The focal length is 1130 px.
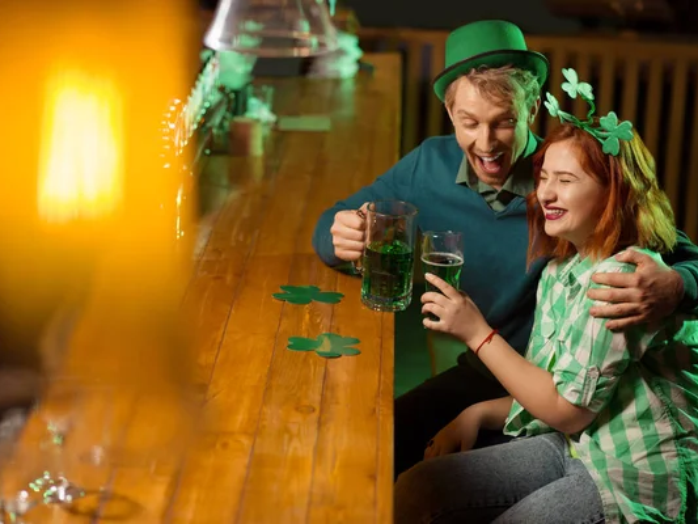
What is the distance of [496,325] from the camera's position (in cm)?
279

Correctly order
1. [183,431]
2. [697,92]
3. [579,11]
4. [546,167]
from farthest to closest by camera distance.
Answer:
[579,11] → [697,92] → [546,167] → [183,431]

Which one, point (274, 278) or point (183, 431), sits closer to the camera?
point (183, 431)

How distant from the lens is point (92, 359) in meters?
2.19

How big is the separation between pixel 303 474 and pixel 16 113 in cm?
163

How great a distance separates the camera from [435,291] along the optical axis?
2376 millimetres

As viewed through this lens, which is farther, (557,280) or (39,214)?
(39,214)

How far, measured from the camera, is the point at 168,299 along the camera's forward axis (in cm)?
251

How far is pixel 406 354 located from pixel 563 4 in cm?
298

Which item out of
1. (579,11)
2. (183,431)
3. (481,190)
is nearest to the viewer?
(183,431)

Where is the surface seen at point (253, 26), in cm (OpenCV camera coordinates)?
(-22, -54, 261)

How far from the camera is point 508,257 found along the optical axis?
8.94 ft

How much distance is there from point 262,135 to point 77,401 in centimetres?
203

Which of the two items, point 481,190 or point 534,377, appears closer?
point 534,377

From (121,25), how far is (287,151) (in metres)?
0.68

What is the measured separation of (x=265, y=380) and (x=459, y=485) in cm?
44

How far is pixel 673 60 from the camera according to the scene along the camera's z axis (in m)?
5.34

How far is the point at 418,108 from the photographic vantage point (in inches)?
224

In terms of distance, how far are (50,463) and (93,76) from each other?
75.7 inches

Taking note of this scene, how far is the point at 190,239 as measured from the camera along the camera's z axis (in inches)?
115

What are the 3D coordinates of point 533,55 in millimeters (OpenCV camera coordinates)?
(435, -485, 2652)

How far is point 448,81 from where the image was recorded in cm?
272

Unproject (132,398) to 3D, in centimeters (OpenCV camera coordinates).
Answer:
(-39, 25, 205)
